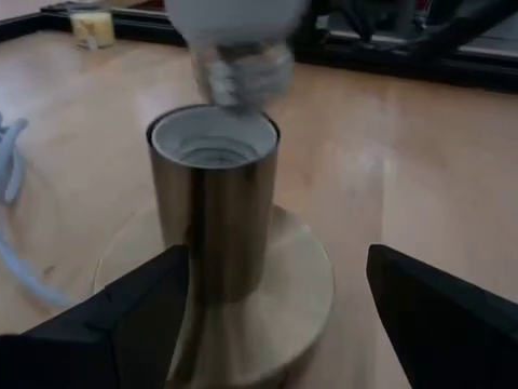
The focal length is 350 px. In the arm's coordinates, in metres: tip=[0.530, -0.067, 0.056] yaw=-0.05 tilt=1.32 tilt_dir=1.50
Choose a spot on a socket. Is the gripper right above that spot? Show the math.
Socket: pixel (212, 205)
Spot straight below the gripper: (264, 329)
Offset right in the image ≈ -0.022 m
Offset up in the image ≈ 0.005 m
Image right, in the arm's axes = (cos(yaw), sin(yaw)) = (cos(-0.05), sin(-0.05)) = (0.999, -0.050)
Image up, in the arm's axes = (-sin(yaw), cos(yaw)) = (0.050, 0.999)
Move = offset right × image right + offset up × image up = -0.022 × (0.999, -0.050) + 0.005 × (0.050, 0.999) = (-0.022, 0.006) m
Target = tip + move = (0.530, -0.067) + (-0.022, 0.006) = (0.508, -0.061) m
Distance to move = √((-0.022)² + 0.006²) = 0.023 m
Lined up (within 0.02 m)? 0.023 ≥ 0.02, so no
